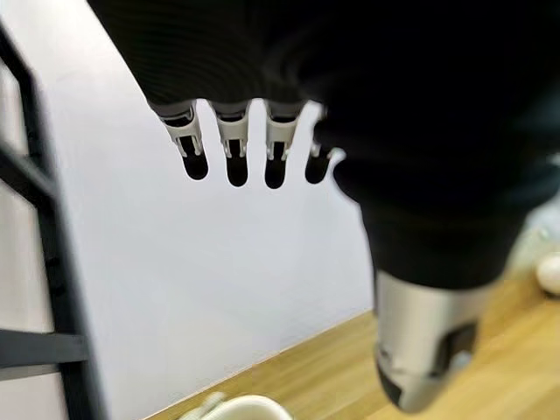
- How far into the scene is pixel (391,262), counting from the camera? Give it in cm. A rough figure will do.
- ~7 centimeters.
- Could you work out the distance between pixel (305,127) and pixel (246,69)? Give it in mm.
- ~409 millimeters.
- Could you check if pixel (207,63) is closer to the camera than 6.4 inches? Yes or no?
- Yes.
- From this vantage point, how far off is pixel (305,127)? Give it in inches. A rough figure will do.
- ~18 inches.
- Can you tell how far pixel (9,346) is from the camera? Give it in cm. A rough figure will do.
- ~17 centimeters.
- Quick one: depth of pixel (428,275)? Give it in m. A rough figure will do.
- ~0.06 meters.
